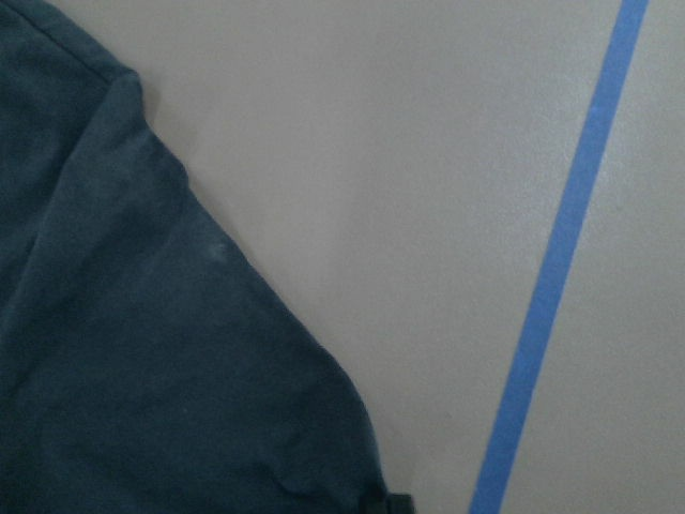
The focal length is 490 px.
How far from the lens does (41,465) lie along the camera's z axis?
0.624 ft

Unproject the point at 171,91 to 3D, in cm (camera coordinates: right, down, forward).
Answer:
(-8.0, -7.6, 23.0)

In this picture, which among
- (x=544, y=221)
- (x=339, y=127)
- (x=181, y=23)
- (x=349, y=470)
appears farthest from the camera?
(x=181, y=23)

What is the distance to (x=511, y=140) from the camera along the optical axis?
204mm

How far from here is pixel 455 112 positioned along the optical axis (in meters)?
0.210

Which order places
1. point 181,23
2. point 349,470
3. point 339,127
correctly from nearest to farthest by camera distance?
point 349,470 < point 339,127 < point 181,23

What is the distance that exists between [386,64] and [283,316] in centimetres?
11.9

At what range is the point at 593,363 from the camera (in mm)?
181

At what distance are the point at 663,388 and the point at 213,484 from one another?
167 millimetres

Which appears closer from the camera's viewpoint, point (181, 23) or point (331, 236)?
point (331, 236)

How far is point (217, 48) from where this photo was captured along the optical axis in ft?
0.763

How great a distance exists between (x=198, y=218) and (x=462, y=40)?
139 mm

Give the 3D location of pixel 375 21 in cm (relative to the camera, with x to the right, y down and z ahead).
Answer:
(1.4, -10.6, 22.5)

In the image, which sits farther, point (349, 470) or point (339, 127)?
point (339, 127)

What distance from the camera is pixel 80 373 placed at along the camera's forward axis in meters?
0.199

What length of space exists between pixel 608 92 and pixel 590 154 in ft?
0.095

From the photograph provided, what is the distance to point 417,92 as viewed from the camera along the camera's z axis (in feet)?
0.704

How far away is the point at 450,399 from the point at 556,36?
159 mm

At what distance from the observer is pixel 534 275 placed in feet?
0.626

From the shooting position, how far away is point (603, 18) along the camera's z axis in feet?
0.694

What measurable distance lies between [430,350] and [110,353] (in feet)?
0.421

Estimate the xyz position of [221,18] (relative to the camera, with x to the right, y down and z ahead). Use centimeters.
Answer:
(-5.9, -11.3, 23.6)

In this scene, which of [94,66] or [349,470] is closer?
[349,470]
